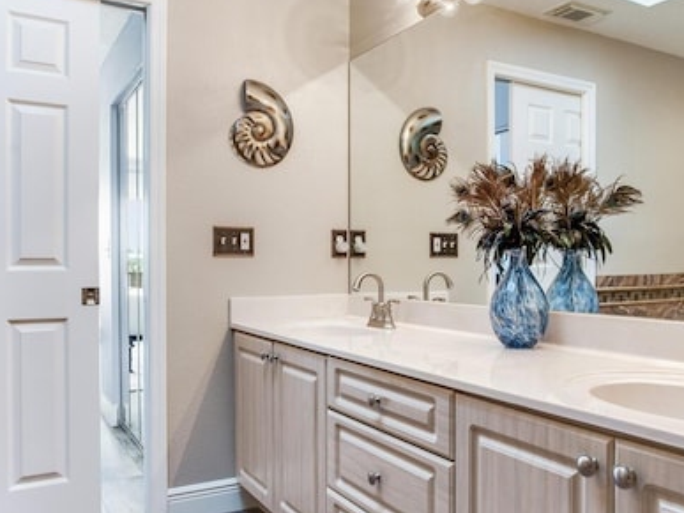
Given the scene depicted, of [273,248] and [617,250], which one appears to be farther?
[273,248]

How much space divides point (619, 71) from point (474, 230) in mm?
707

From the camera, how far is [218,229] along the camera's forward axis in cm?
263

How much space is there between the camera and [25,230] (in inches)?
93.2

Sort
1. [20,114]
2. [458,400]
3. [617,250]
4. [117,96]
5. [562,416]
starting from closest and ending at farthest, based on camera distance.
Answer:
[562,416], [458,400], [617,250], [20,114], [117,96]

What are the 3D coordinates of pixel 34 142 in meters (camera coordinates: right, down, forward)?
(-1.13, -0.42, 2.37)

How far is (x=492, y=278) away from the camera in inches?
85.3

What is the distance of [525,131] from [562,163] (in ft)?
0.64

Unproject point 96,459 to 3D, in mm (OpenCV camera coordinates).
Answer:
(-932, 768, 2495)

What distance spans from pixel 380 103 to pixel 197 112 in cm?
78

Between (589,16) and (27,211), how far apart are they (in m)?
2.03

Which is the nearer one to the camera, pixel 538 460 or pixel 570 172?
pixel 538 460

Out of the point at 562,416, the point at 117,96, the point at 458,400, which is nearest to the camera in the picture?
the point at 562,416

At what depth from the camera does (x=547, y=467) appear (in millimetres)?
1179

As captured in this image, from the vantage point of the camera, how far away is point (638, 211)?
1694 mm

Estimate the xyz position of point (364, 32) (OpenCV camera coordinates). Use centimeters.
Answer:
(11, -101, 280)

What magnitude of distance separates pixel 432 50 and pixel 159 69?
1.08 m

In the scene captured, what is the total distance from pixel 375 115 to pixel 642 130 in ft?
4.26

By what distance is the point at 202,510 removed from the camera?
262 cm

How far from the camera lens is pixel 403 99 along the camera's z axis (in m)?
2.61

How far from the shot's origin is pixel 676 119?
161 centimetres

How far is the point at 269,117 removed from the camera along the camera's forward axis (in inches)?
107

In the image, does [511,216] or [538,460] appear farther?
[511,216]
